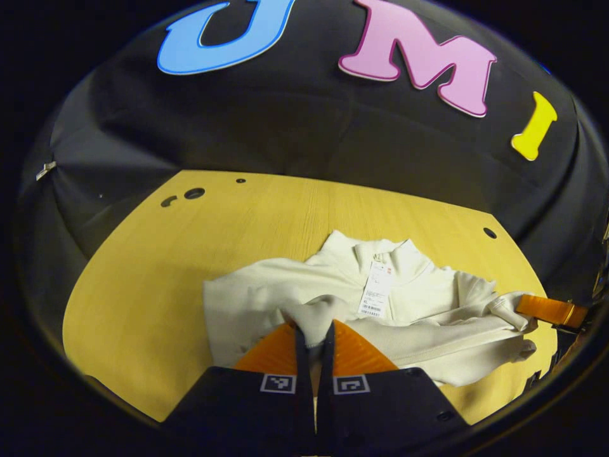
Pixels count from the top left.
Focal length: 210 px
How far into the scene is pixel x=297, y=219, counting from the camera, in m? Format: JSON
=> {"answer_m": 0.404}
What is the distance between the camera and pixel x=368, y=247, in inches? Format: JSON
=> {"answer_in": 13.5}
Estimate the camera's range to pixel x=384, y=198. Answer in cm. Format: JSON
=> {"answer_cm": 49.3}
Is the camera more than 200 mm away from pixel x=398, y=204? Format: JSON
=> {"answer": true}
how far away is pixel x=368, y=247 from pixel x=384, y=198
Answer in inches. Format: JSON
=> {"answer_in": 8.5}
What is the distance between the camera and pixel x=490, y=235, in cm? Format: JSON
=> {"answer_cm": 41.8}
